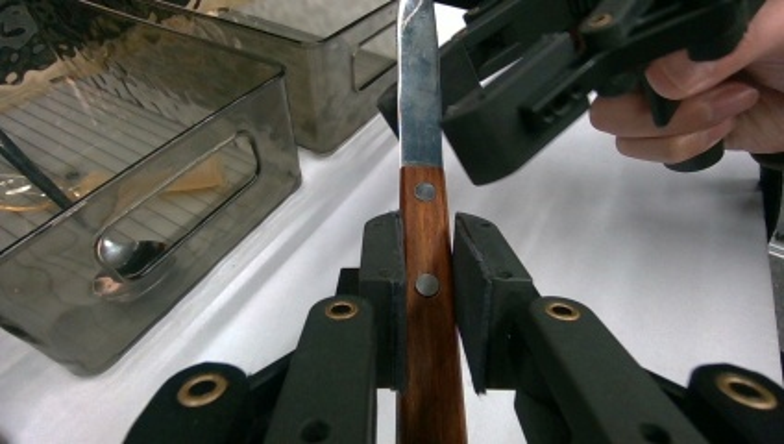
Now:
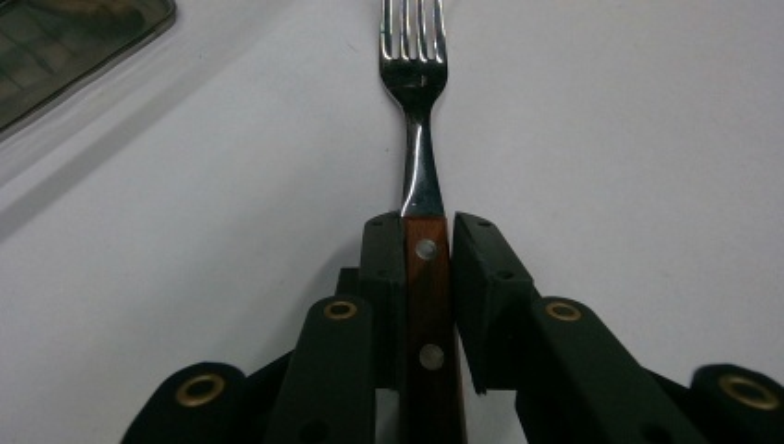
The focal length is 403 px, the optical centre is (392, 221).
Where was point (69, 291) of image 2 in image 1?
out of view
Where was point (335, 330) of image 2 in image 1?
on the gripper
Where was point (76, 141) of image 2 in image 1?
out of view
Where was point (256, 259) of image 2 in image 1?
out of view
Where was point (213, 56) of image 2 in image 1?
out of view
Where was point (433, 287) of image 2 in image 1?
moved
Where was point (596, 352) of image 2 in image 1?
on the gripper
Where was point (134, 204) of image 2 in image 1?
out of view
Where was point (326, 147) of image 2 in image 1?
out of view
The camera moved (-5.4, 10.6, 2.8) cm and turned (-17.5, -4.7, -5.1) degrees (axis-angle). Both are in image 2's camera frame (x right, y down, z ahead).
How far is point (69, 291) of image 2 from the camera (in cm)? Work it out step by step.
Match in image 1: out of view, so can't triangulate
Depth ≈ 11.1 cm
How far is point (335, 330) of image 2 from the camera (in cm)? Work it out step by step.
Match in image 1: it moves with the camera, so can't triangulate
Depth ≈ 6.2 cm
